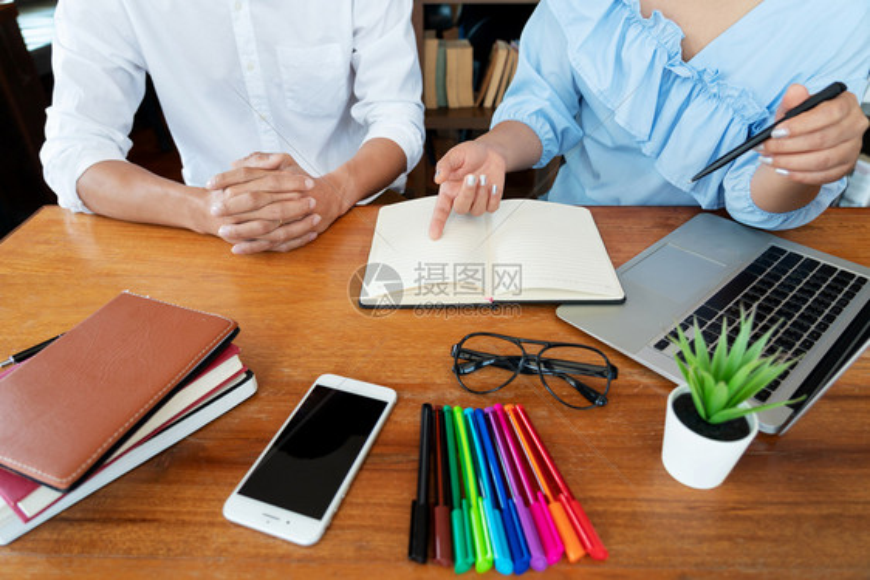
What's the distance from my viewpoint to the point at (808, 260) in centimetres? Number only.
72.2
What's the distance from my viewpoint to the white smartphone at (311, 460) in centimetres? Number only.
49.8
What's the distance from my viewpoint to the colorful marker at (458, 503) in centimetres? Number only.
46.1
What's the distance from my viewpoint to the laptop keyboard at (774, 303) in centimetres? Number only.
64.5
